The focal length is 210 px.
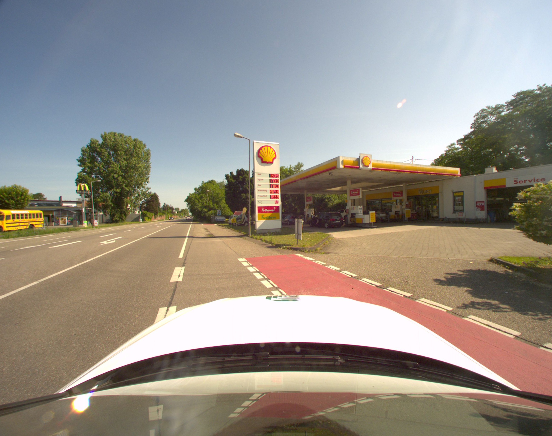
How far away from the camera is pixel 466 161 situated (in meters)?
47.9

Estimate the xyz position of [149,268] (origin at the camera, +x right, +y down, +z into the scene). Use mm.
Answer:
(-3811, 1501, 6055)

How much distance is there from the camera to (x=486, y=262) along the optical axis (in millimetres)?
6472

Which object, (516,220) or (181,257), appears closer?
(516,220)

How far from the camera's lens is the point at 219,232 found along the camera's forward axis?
64.6 ft

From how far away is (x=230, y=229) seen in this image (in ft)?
74.7

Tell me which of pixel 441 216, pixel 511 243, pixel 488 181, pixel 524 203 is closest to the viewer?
pixel 524 203

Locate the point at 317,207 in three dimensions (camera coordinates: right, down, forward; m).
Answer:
(8.33, -2.01, 45.28)

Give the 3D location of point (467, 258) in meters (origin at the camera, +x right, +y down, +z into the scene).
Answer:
(6.60, 1.45, 7.25)

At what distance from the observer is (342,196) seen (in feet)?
157

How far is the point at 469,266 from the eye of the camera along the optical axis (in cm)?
616

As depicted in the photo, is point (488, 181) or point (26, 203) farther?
point (26, 203)

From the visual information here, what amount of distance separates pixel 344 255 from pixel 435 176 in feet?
62.0

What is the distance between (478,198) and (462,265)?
19.2 meters

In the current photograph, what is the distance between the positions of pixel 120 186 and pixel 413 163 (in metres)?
66.6

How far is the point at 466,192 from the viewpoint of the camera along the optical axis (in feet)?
66.6

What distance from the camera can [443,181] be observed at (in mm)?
22394

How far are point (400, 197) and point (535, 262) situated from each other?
2224cm

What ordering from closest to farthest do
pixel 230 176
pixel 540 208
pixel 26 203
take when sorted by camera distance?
pixel 540 208 < pixel 26 203 < pixel 230 176

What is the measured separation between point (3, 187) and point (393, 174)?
48.5 m

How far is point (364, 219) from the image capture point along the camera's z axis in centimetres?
1957

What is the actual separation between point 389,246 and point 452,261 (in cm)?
339

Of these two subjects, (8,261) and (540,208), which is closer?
(540,208)
